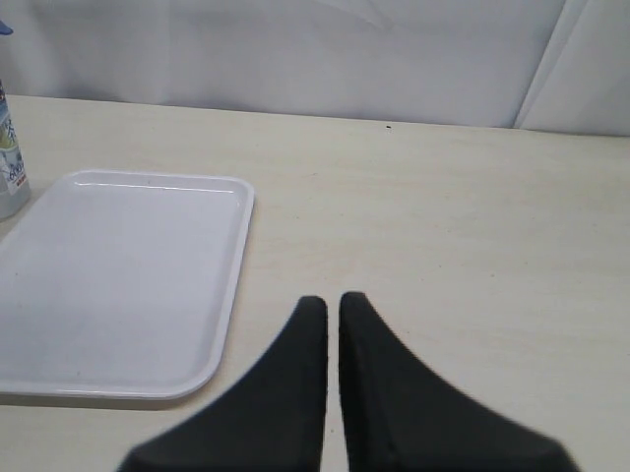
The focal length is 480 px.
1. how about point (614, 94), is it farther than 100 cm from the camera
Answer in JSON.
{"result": false}
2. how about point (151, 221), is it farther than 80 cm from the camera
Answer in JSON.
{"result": false}
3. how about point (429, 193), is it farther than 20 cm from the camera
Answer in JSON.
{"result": true}
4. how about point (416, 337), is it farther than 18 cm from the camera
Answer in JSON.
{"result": true}
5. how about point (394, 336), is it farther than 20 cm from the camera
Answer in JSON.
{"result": false}
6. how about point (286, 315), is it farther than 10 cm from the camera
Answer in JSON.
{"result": true}
